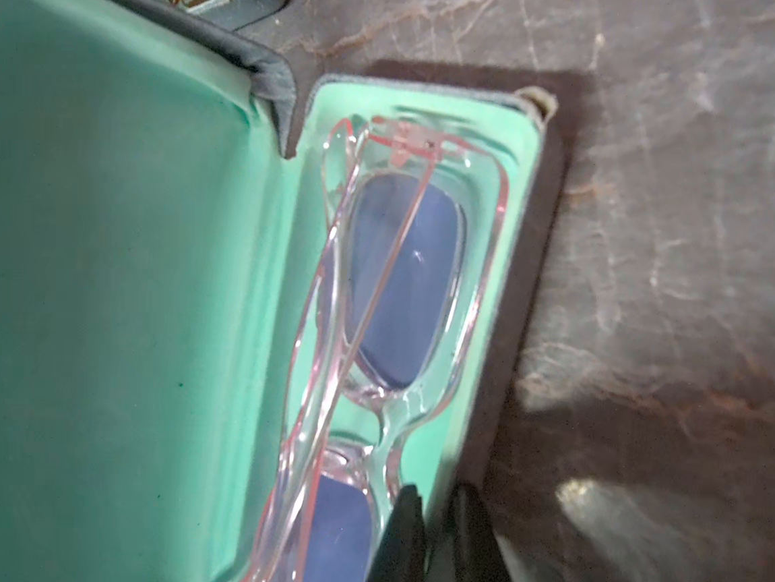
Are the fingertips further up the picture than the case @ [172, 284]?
No

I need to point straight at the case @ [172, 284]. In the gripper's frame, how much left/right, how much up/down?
6.5 centimetres left, 3.3 centimetres up

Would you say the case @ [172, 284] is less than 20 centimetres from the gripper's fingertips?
Yes

